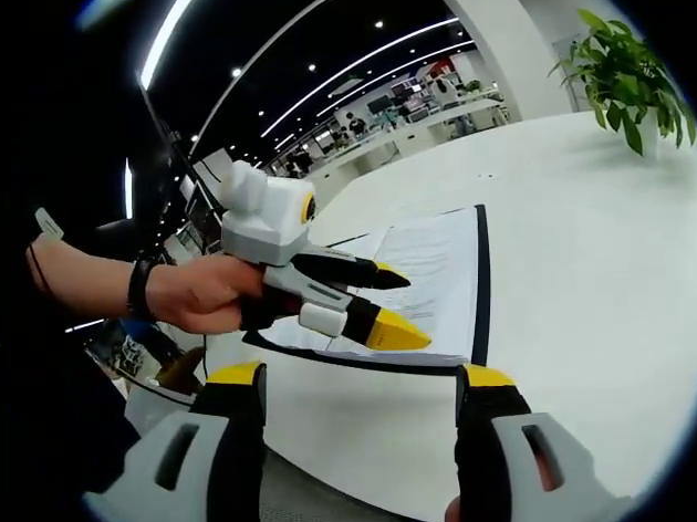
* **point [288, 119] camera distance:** 4992 millimetres
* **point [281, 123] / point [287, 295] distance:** 6152 millimetres
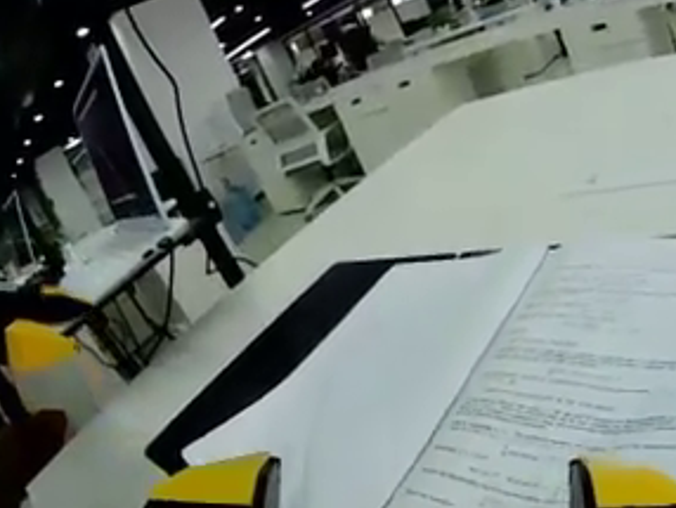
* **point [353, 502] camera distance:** 261 millimetres
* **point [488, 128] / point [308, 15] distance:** 5372 millimetres
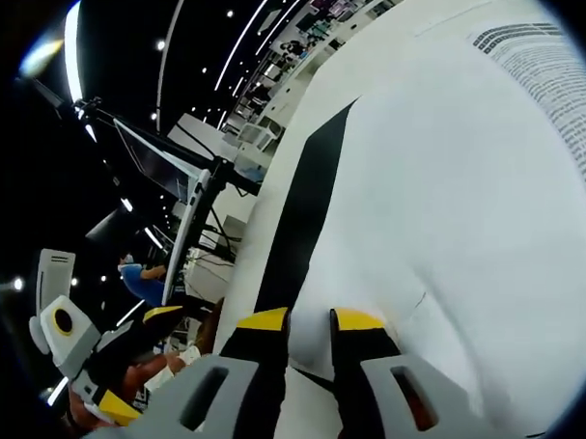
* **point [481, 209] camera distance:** 62 millimetres
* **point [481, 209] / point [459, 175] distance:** 25 millimetres
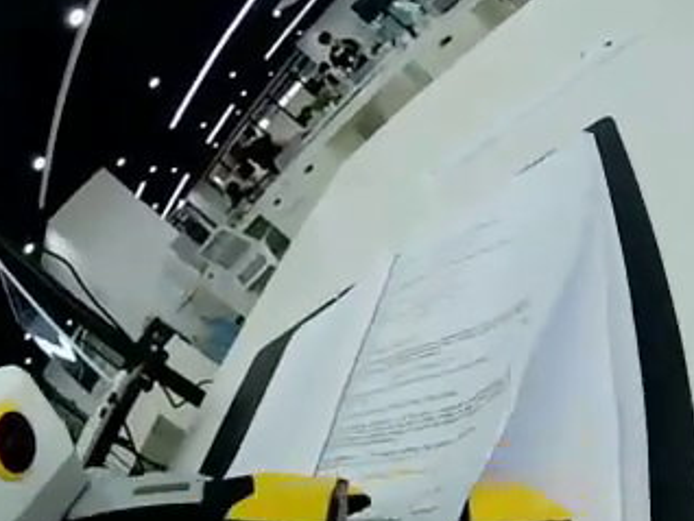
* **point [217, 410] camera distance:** 571 millimetres
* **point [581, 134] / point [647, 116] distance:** 52 millimetres
